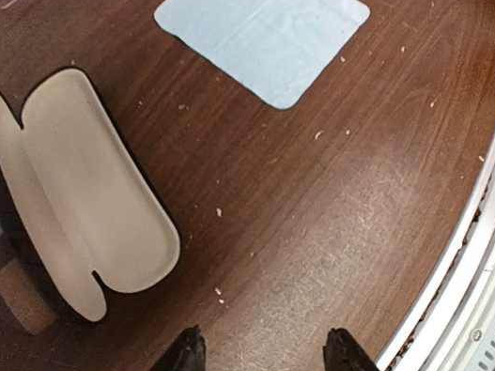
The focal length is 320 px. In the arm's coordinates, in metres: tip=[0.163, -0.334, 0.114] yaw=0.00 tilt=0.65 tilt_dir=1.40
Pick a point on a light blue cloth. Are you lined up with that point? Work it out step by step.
Light blue cloth: pixel (260, 13)
Going straight down, the gripper lands at: (244, 297)
Gap right in the image ≈ 0.009 m
Gap up in the image ≈ 0.211 m
Image right, in the arm's axes = (cos(yaw), sin(yaw)) = (cos(0.00), sin(0.00)) = (1.000, 0.000)
Image up, in the arm's axes = (-sin(yaw), cos(yaw)) = (0.000, 1.000)
Move = gap right × image right + gap up × image up = 0.009 × (1.000, 0.000) + 0.211 × (0.000, 1.000) = (0.009, 0.211) m
Target = tip + move = (0.163, -0.334) + (0.009, 0.211) = (0.172, -0.123) m
Distance to move = √(0.009² + 0.211²) = 0.211 m
Lined up (within 0.02 m)? 0.211 ≥ 0.02, so no
